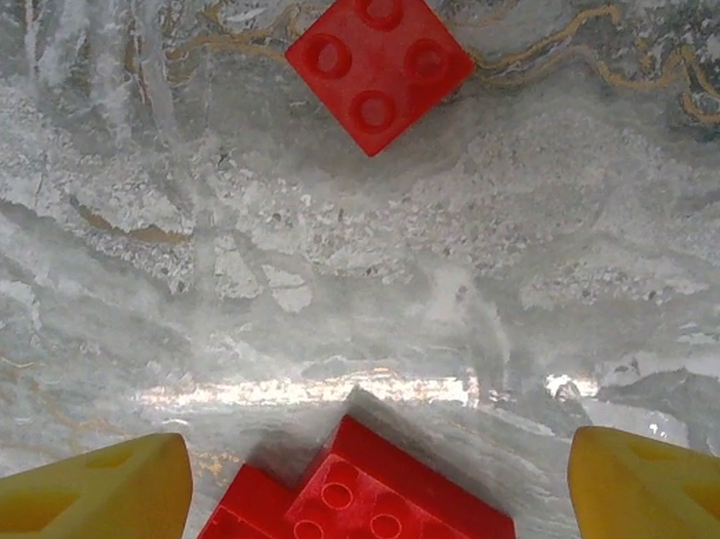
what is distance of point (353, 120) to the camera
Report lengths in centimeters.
12.2 cm or so.
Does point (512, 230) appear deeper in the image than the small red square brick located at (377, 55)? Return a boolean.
true
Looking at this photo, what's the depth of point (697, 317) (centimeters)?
14.2 cm or so.
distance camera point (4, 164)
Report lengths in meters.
Estimated at 0.165 m.
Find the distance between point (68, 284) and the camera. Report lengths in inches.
It's roughly 6.8 in from the lens.
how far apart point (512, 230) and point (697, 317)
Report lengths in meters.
I'd say 0.055 m.
